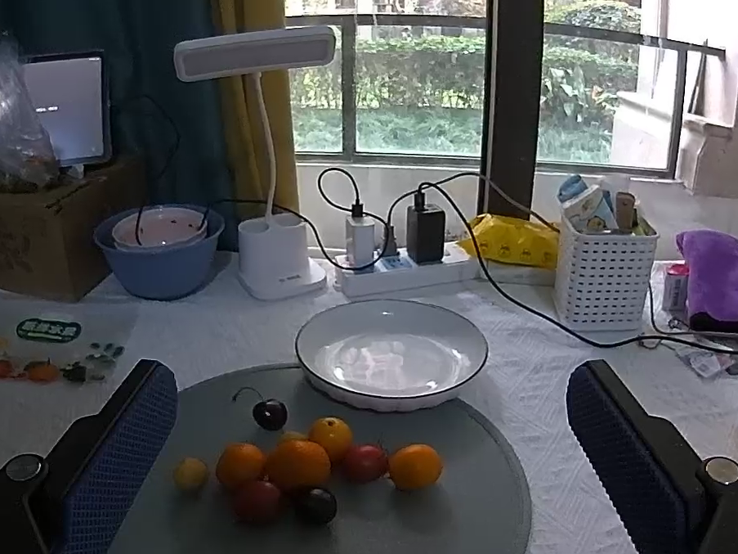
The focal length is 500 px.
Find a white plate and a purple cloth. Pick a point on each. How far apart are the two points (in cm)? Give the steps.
White plate: at (369, 354), depth ≈ 47.7 cm
Purple cloth: at (728, 295), depth ≈ 47.0 cm
Offset across the image ≈ 41.8 cm
Depth offset = 47.7 − 47.0 = 0.7 cm
Distance = √(offset across the image² + depth offset²) = √(41.8² + 0.7²) = 41.8 cm
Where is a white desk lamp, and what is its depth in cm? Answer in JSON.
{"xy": [275, 262], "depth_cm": 62.4}
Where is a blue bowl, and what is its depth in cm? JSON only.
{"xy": [161, 272], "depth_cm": 53.8}
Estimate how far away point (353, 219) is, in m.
0.63
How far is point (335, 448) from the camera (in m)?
0.33
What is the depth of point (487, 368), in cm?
46.3
